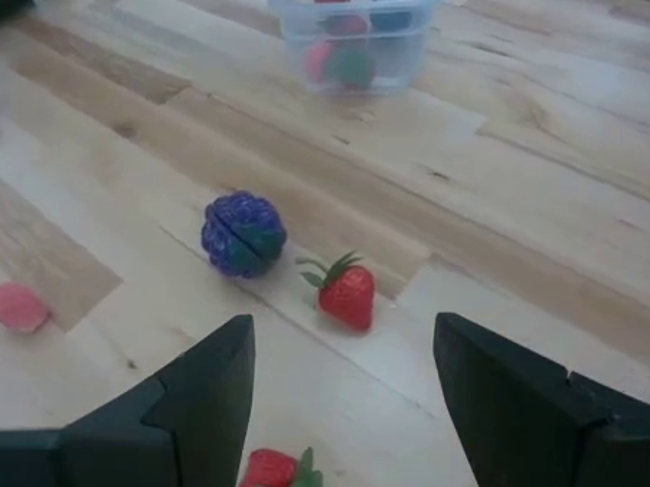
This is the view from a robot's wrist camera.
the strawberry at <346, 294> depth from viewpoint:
25.2 cm
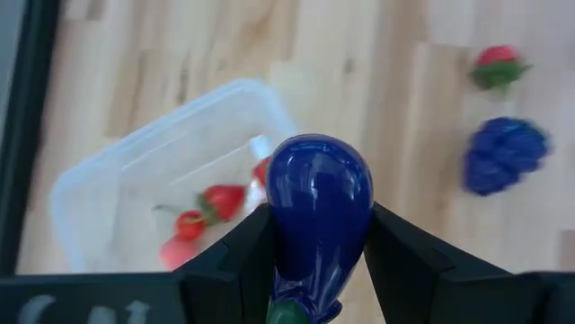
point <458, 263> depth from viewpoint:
6.1 cm
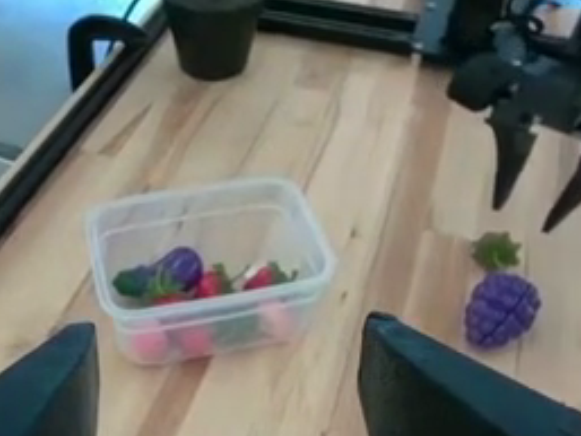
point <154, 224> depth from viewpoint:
59.1 cm
